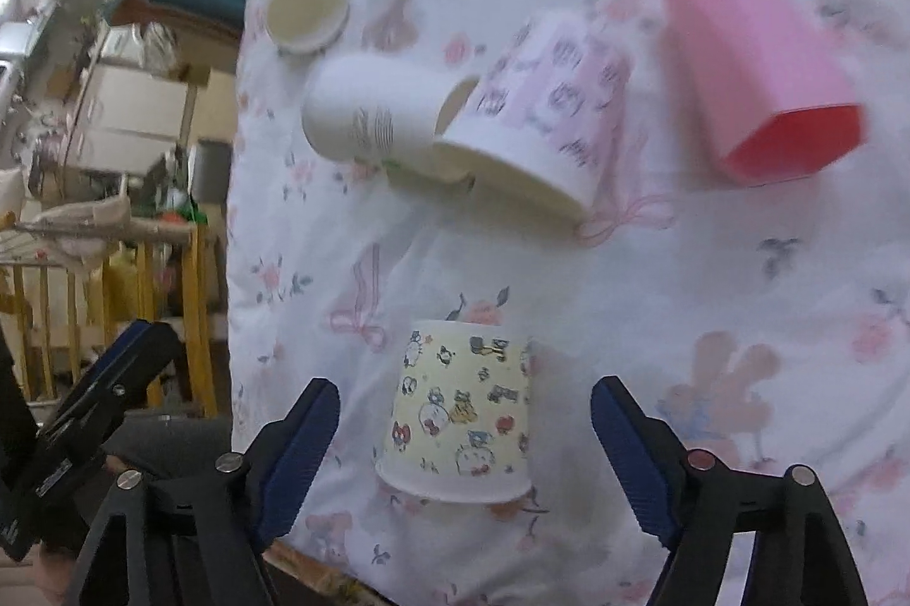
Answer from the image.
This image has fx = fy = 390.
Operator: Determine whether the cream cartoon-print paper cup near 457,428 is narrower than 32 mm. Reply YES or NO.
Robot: NO
